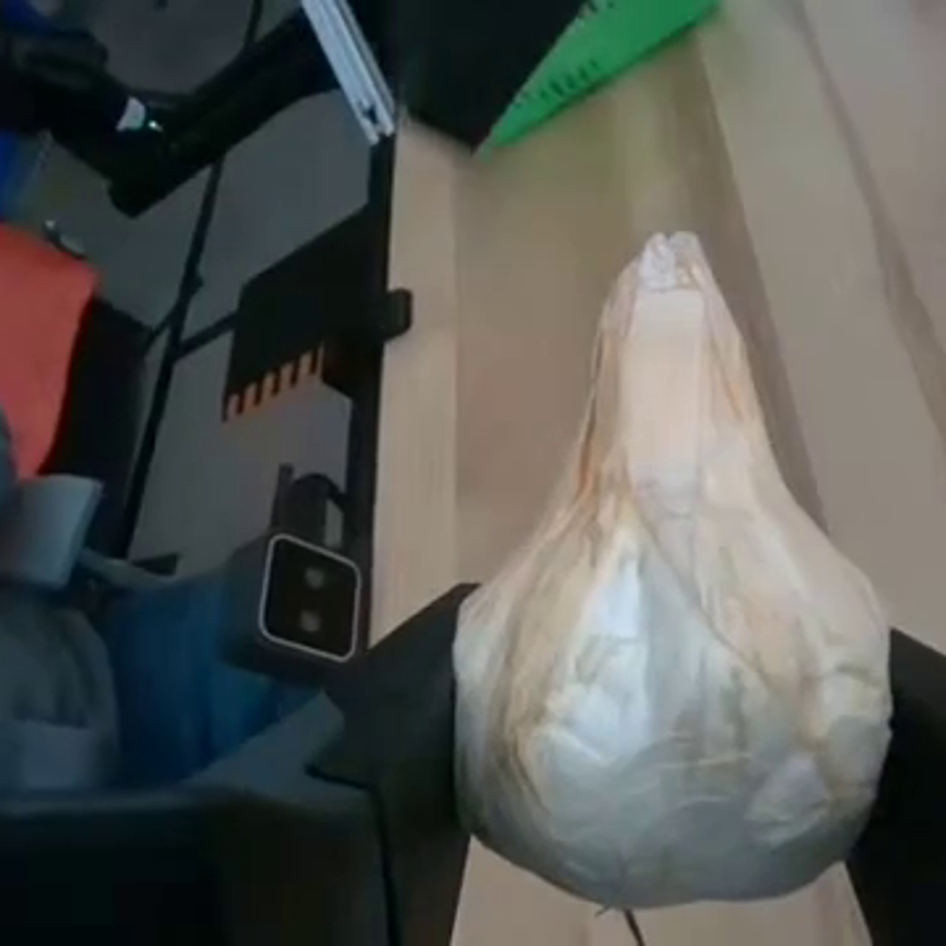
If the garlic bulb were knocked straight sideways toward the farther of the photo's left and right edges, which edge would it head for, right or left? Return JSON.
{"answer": "left"}
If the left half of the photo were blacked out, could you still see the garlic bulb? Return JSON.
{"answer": "yes"}
